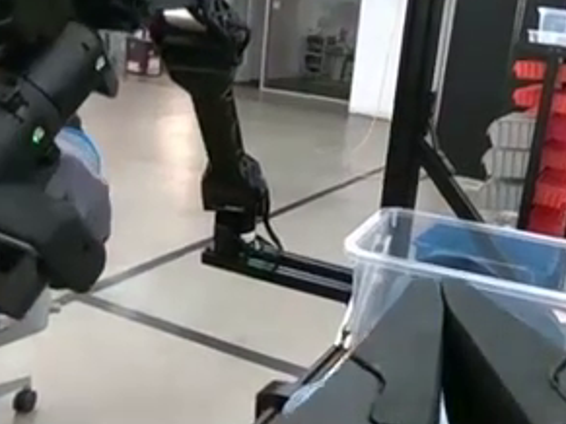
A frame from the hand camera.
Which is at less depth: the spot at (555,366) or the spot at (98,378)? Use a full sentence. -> Looking at the spot at (555,366) and the spot at (98,378), the camera sits closer to the spot at (555,366).
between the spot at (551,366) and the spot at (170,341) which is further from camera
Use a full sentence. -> Of the spot at (551,366) and the spot at (170,341), the more distant from the viewpoint is the spot at (170,341).
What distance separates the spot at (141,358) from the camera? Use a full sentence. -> From the viewpoint of this photo, the spot at (141,358) is 2.27 metres away.
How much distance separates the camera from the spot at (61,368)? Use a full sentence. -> The camera sees the spot at (61,368) at a depth of 2.18 metres.
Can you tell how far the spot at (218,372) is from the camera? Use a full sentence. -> From the lens, the spot at (218,372) is about 2.21 metres away.
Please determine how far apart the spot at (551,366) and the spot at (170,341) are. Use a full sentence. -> The direct distance between the spot at (551,366) and the spot at (170,341) works out to 2.41 metres.
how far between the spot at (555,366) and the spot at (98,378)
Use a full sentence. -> The direct distance between the spot at (555,366) and the spot at (98,378) works out to 2.22 metres.
